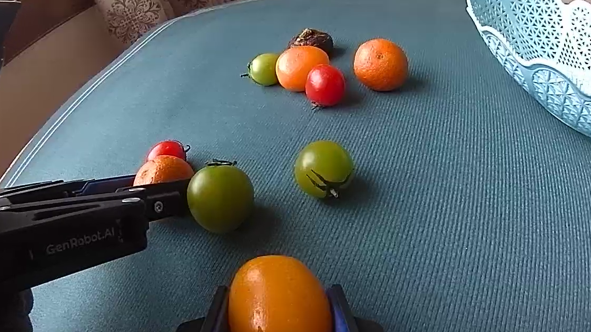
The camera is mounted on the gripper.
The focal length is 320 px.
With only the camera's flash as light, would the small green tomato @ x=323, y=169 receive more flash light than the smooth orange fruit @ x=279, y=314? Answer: no
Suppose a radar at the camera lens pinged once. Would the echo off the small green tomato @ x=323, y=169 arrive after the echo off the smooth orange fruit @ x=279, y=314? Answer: yes
